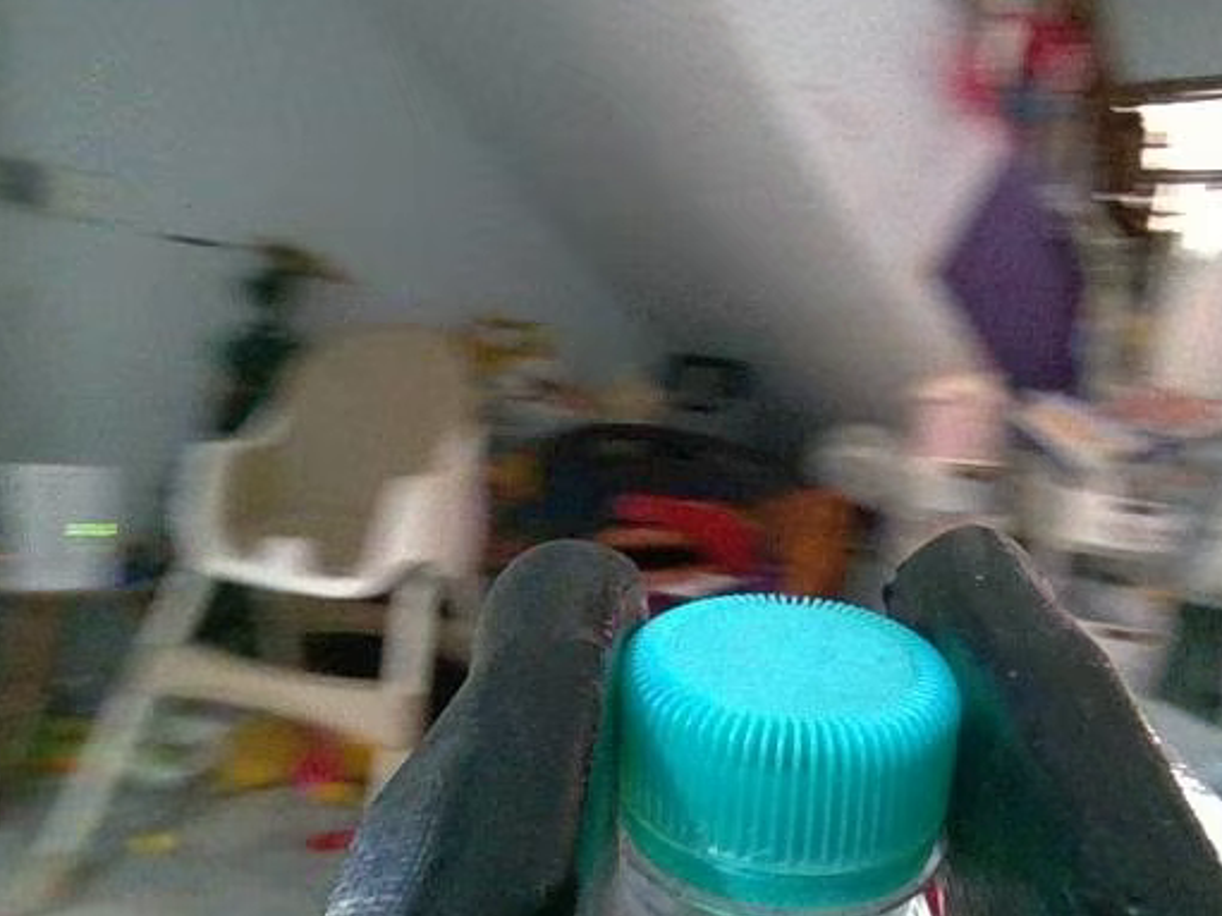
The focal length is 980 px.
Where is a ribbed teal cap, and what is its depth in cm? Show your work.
Position in the image: (787, 725)
Opposite edges: (623, 738), (949, 770)
Size in pixels = √((949 − 623)² + (770 − 738)²) = 328 px
True size ≈ 2.6 cm
Depth = focal length × true size ÷ size in pixels = 980 × 2.6 ÷ 328 = 7.8 cm
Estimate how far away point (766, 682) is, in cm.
7.8
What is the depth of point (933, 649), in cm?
8.6
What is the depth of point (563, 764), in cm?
6.6
